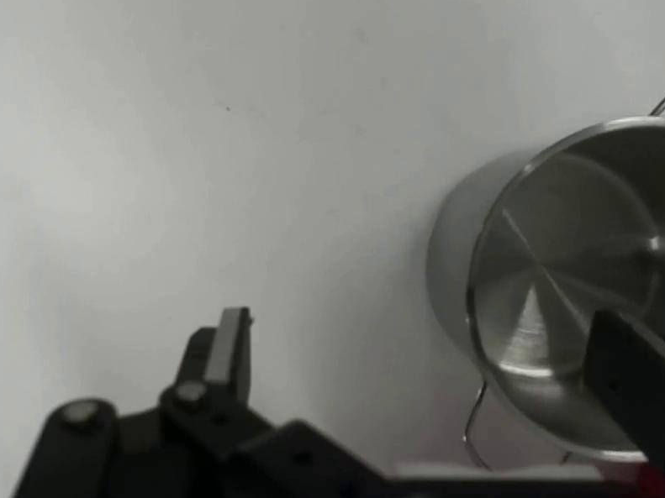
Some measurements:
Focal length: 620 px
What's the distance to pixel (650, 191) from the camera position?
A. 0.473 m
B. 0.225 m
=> B
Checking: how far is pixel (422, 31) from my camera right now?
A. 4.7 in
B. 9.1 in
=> B
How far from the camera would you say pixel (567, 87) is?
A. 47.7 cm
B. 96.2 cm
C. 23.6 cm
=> C
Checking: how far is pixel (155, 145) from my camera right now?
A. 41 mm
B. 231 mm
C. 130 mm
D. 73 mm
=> B
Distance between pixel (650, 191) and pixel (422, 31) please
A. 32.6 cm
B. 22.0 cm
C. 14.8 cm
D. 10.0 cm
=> D
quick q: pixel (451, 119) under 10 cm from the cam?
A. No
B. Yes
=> A
